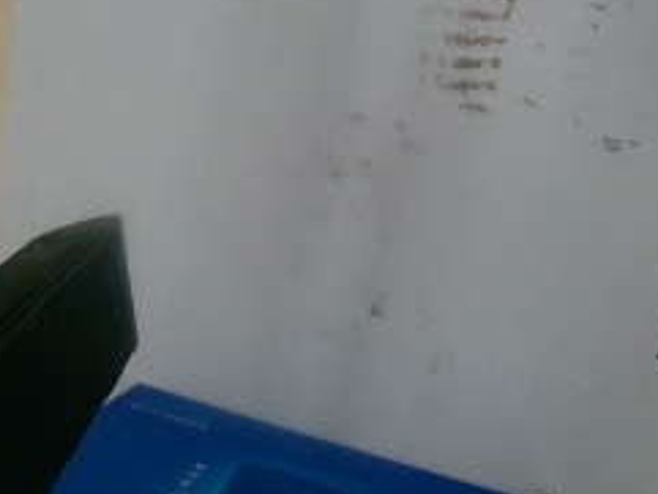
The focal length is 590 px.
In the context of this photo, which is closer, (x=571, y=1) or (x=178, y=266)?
(x=571, y=1)

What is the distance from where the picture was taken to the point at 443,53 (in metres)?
0.29

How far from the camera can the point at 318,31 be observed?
303 millimetres

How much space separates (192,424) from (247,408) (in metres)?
0.03

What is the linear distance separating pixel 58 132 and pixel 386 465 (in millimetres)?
267

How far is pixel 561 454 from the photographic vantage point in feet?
1.01

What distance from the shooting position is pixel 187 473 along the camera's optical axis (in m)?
0.28

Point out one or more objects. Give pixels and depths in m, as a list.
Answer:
- box (307, 489): 0.287 m

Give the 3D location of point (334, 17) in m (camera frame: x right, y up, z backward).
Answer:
(0.003, 0.119, -0.301)

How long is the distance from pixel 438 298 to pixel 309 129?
11.2 centimetres

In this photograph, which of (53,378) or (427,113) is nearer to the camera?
(53,378)

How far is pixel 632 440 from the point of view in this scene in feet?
0.98

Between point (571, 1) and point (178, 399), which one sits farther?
point (178, 399)

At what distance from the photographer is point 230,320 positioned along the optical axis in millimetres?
338

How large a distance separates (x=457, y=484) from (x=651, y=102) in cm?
21.6

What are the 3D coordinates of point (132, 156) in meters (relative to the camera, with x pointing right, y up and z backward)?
(-0.112, 0.052, -0.338)

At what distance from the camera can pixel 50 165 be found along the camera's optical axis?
0.35 meters

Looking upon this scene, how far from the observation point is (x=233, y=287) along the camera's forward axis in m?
0.34
